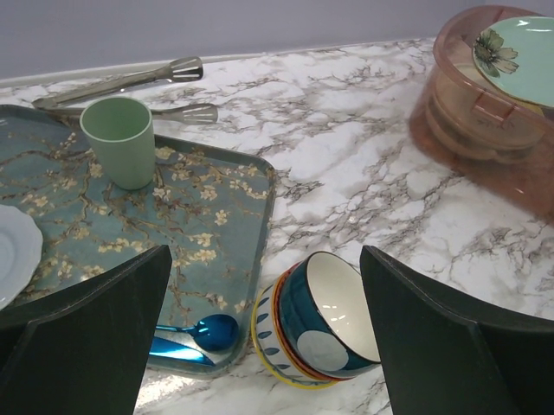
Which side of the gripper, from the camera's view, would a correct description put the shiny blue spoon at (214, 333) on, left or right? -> Left.
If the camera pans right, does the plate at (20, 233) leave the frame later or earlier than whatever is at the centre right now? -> Earlier.
